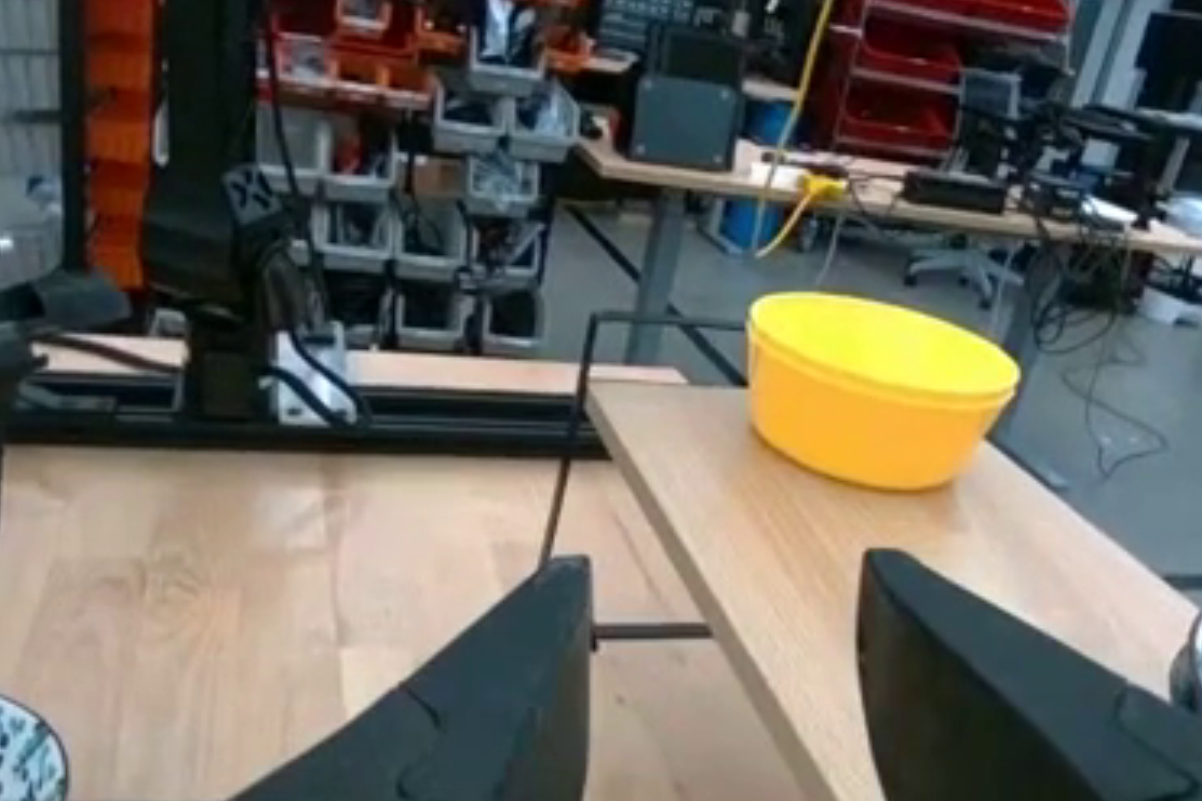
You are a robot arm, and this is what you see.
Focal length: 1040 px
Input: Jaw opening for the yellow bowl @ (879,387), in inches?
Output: 4.0
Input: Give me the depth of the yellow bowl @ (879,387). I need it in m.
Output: 0.411
